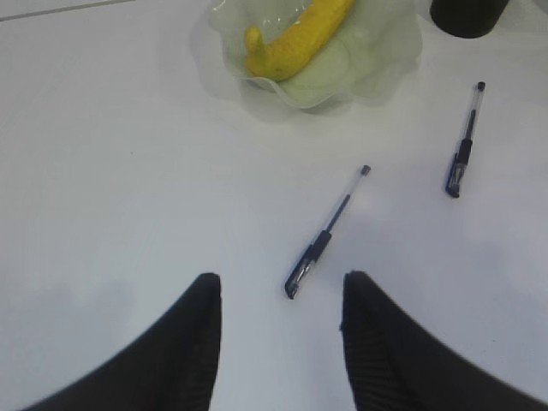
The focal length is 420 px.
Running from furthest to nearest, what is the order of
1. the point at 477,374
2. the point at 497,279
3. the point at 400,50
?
the point at 400,50 → the point at 497,279 → the point at 477,374

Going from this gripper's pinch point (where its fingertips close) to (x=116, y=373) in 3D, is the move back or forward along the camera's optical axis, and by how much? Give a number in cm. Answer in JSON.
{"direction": "back", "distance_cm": 4.9}

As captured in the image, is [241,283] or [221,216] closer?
[241,283]

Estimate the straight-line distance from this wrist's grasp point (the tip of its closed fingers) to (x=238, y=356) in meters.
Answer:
0.24

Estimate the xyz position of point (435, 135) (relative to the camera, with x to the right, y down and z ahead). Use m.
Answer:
(0.166, -0.057, 0.437)

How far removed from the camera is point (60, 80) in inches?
18.40

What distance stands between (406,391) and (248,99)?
0.41m

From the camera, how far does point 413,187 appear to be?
1.342 ft

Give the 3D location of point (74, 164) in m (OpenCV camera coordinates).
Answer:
(-0.198, -0.026, 0.419)

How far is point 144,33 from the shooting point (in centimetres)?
50.0

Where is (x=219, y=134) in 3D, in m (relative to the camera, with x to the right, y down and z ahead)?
(-0.057, -0.060, 0.437)

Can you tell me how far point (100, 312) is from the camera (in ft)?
1.16

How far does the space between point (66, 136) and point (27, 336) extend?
0.20m

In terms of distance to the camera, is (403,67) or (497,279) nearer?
(497,279)

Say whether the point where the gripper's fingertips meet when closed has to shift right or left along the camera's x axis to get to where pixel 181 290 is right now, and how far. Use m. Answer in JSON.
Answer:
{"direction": "left", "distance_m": 0.083}

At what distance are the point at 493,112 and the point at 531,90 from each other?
57mm

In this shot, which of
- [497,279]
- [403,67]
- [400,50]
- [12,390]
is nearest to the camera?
[12,390]

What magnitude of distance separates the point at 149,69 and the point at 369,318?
44.8 cm

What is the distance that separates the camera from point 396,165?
1.378 ft

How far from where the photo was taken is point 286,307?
35.6 centimetres

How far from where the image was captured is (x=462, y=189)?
40.8 cm

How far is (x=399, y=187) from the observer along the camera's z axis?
1.341 ft

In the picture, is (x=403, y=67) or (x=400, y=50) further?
(x=403, y=67)

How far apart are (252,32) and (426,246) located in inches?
9.64

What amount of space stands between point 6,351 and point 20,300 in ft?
0.13

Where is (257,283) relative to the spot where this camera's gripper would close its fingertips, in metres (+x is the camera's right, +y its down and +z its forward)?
(-0.017, 0.048, 0.245)

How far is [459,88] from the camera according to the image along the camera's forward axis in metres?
0.47
